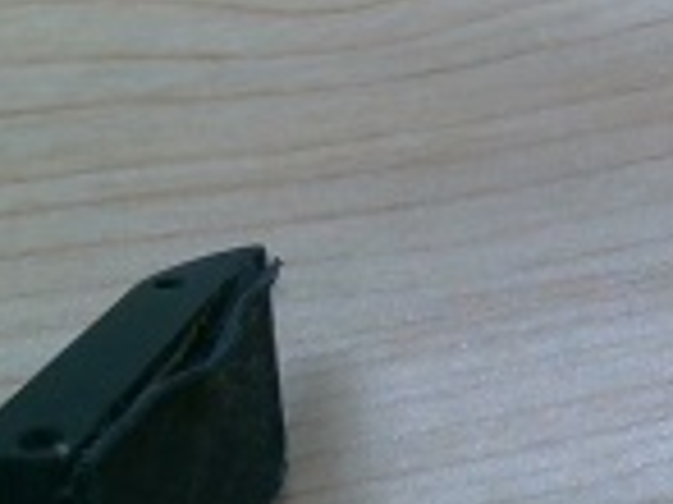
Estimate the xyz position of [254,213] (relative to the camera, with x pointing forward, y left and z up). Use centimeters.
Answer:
(14.3, 1.0, 0.5)

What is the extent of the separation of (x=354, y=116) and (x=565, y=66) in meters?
0.031

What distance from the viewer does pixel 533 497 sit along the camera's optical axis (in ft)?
0.385

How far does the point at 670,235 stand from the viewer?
0.127m

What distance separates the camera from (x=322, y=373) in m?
0.130

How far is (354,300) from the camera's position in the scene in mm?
134

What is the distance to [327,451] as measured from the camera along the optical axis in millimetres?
119

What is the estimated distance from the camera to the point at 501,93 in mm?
143

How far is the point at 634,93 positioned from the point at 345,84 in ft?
0.138

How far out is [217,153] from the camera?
5.86 inches

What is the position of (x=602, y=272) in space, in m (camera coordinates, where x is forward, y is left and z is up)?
(0.127, -0.035, -0.003)

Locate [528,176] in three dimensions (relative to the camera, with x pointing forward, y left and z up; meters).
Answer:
(0.136, -0.027, 0.011)

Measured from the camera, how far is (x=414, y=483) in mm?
122

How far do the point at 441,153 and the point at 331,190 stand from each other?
0.053 ft

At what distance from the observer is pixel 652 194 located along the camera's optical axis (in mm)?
130
